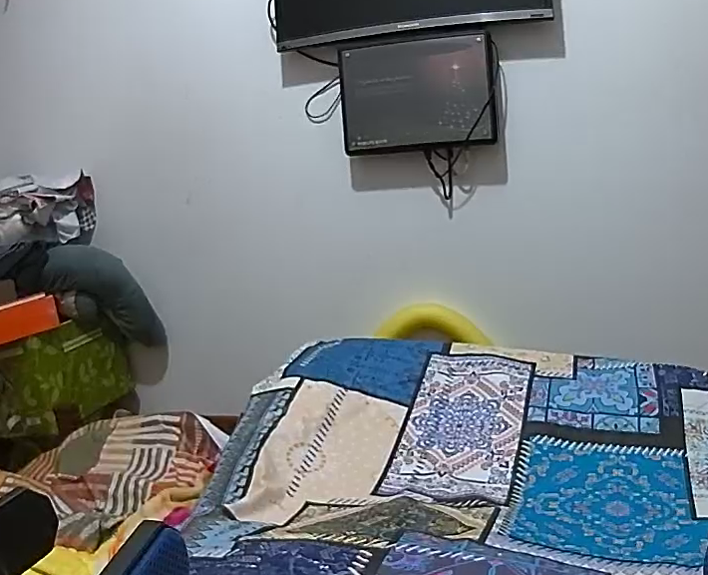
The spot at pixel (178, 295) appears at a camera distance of 1.92m.
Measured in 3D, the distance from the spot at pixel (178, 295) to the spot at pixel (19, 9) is 1.32m.
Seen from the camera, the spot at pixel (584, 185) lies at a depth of 1.49m.
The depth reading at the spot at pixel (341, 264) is 1.73m.
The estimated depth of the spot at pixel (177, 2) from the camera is 1.73m.
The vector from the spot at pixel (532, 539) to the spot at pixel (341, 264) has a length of 1.22m.
